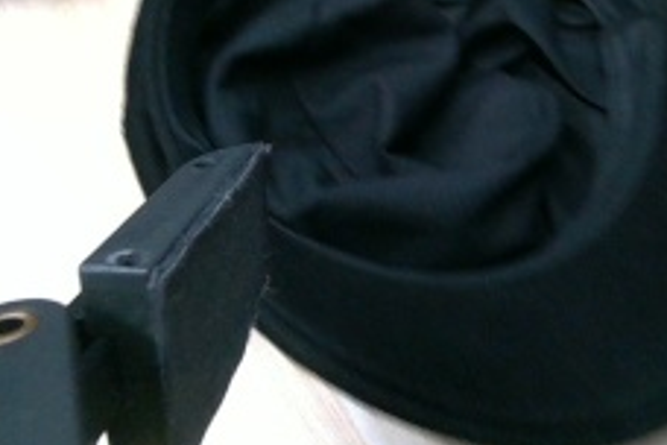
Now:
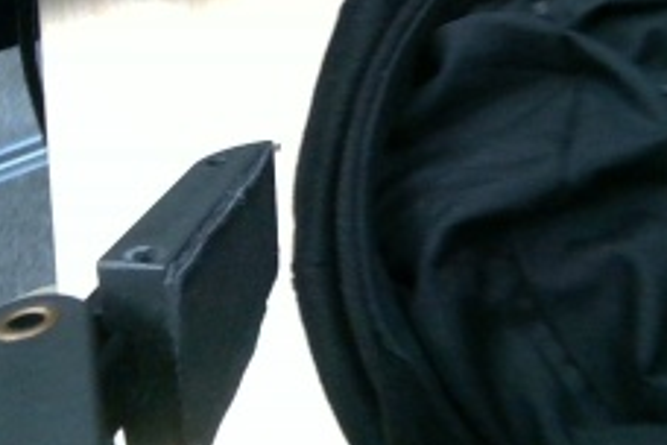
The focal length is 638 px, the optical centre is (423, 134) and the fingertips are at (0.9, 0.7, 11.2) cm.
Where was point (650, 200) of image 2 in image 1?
[397, 47]
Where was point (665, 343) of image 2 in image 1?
[405, 134]
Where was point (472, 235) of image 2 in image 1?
[253, 70]
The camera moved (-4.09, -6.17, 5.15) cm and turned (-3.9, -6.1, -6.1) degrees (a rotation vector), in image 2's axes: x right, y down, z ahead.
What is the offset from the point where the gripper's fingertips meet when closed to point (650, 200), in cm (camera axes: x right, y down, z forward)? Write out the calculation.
Match in image 1: (397, 47)
Lens distortion: small
With the camera's turn undone = (397, 47) rotated by (3.9, 6.1, 6.1) degrees = (477, 3)
Disparity in y = 3 - 200 = -197 px
Pixels from centre = 3 - 134 = -131 px
Depth = (focal length * move down - pixels from centre * move ahead) / disparity = (638 * (-6.17) - (-131) * 5.15) / (-197) = (-3936.46 - (-674.65)) / (-197) = -3261.81 / (-197) = 16.6 cm
Right of the camera = (x - centre x) * depth / focal length = (650 - 423) * 16.6 / 638 = 5.9 cm
Down from the camera = (y - centre y) * depth / focal length = (200 - 134) * 16.6 / 638 = 1.7 cm
From the fingertips = (right, down, depth) - fingertips = (5.9, 1.7, 16.6) - (0.9, 0.7, 11.2) = (5.0, 1.0, 5.4) cm
Would closing now pinch that exact spot? no
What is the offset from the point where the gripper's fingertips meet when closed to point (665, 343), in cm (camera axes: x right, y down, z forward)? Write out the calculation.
Match in image 1: (405, 134)
Lens distortion: small
With the camera's turn undone = (405, 134) rotated by (3.9, 6.1, 6.1) degrees = (475, 92)
Disparity in y = 92 - 343 = -251 px
Pixels from centre = 92 - 134 = -42 px
Depth = (focal length * move down - pixels from centre * move ahead) / disparity = (638 * (-6.17) - (-42) * 5.15) / (-251) = (-3936.46 - (-216.3)) / (-251) = -3720.16 / (-251) = 14.8 cm
Right of the camera = (x - centre x) * depth / focal length = (665 - 423) * 14.8 / 638 = 5.6 cm
Down from the camera = (y - centre y) * depth / focal length = (343 - 134) * 14.8 / 638 = 4.8 cm
From the fingertips = (right, down, depth) - fingertips = (5.6, 4.8, 14.8) - (0.9, 0.7, 11.2) = (4.7, 4.1, 3.6) cm
Would closing now pinch that exact spot? no
